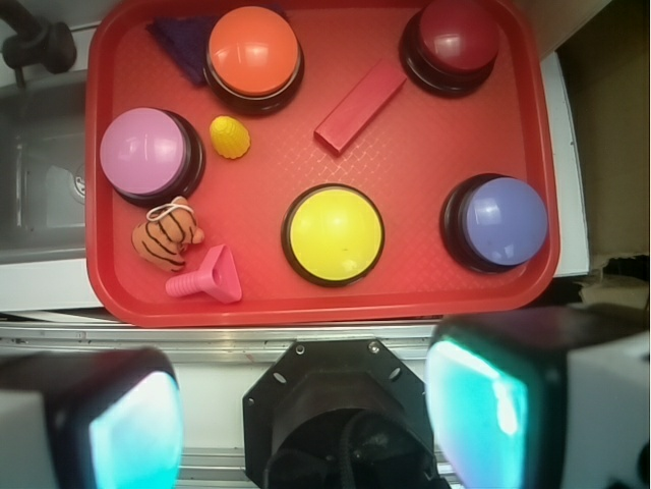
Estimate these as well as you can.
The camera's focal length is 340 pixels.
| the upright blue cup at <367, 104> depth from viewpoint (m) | not visible |
